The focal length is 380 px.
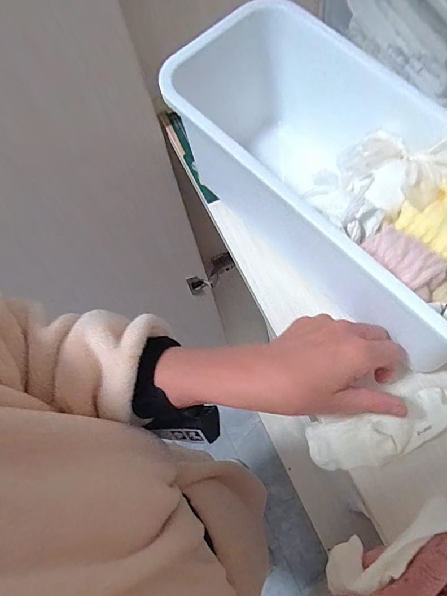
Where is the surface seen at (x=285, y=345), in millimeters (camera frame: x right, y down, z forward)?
(51, 43, 294)

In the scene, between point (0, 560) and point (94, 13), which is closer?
point (0, 560)

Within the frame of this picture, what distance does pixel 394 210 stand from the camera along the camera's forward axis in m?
0.35

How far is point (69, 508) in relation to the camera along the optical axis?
0.21 m

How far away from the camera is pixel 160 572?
22.4cm

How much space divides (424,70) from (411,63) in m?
0.02

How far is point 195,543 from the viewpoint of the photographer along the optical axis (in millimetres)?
279

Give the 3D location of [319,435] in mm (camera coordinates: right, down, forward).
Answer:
(90, 131, 320)

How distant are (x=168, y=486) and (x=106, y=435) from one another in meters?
0.07

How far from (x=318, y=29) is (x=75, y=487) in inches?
16.70

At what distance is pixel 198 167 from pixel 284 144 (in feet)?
0.36

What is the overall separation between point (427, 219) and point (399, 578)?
0.28 meters

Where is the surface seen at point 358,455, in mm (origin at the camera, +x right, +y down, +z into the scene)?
(121, 143, 297)

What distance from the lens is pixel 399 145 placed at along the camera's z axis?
1.161 ft

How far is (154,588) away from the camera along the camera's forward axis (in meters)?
0.21

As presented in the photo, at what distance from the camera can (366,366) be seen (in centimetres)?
27.0

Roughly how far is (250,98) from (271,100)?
2.4cm

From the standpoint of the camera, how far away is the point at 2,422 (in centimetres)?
21.8

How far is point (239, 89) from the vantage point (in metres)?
0.45
